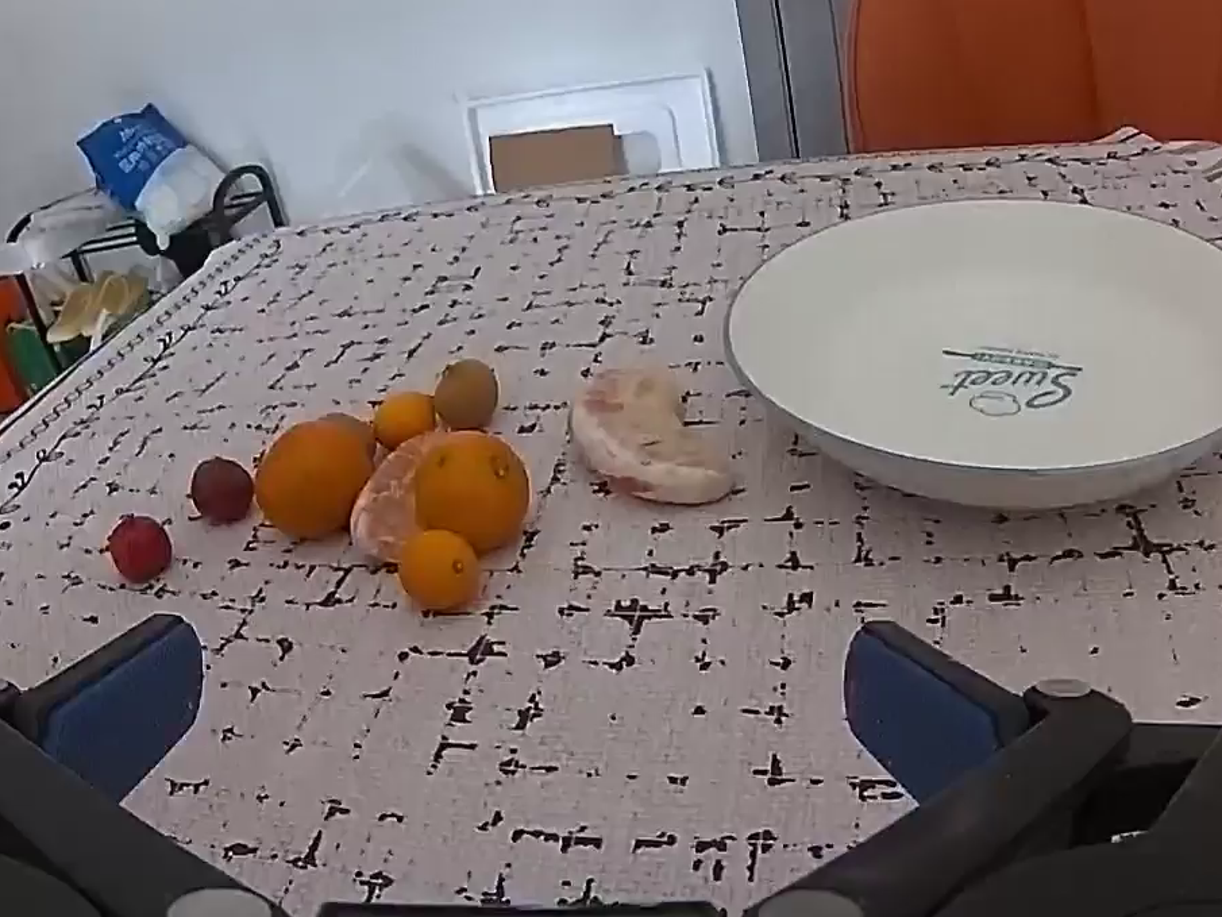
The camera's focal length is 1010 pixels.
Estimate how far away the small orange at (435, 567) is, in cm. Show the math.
Physical size ≈ 2.6 cm
Opposite edges: (408, 540), (469, 601)
Size in pixels = sqrt((469 - 408)^2 + (601 - 540)^2) = 86 px
Depth = focal length * physical size / size in pixels = 1010 * 2.6 / 86 = 30.5 cm
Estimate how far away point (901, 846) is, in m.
0.06
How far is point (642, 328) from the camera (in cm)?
43.9
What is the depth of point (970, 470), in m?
0.25
